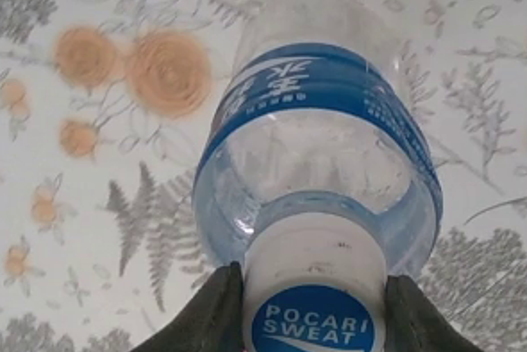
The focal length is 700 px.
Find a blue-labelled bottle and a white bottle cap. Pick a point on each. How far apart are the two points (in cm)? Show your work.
Blue-labelled bottle: pixel (317, 192), depth ≈ 15.5 cm
White bottle cap: pixel (313, 267), depth ≈ 13.2 cm
Offset across the image ≈ 1.4 cm
Depth offset = 15.5 − 13.2 = 2.3 cm
Straight-line distance = √(offset across the image² + depth offset²) = √(1.4² + 2.3²) = 2.7 cm
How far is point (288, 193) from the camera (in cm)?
15.6
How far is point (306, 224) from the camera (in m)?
0.142
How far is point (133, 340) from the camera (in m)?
0.366
